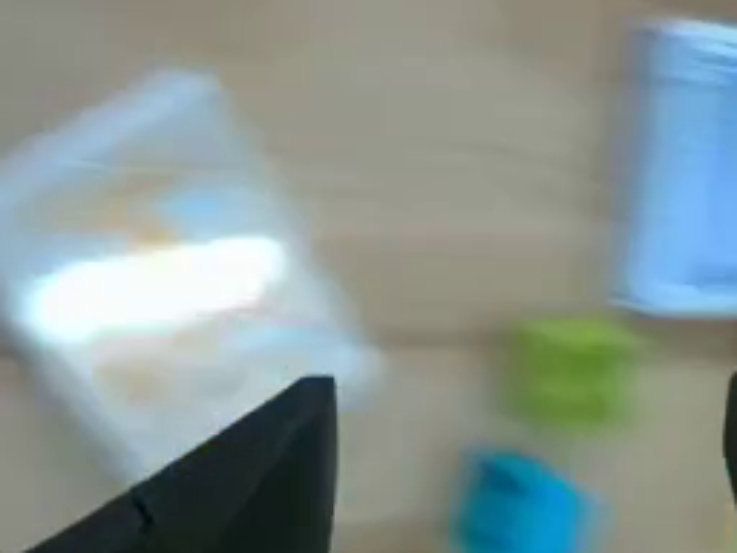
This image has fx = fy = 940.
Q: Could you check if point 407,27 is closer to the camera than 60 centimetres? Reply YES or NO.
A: YES.
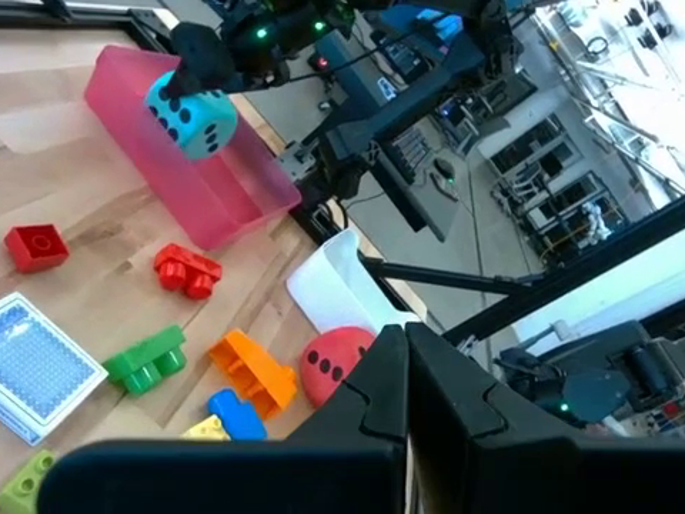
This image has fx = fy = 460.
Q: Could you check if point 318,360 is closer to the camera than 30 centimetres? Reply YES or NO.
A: NO.
